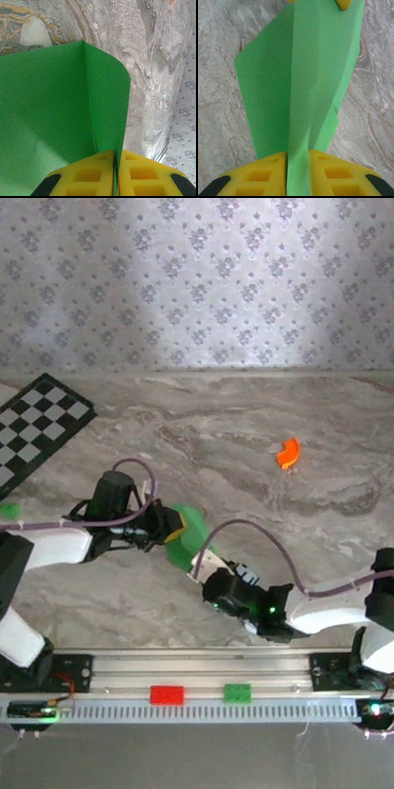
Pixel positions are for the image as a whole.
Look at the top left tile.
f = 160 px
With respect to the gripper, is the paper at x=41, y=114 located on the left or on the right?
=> left
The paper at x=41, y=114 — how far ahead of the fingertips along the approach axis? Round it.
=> 1 inch
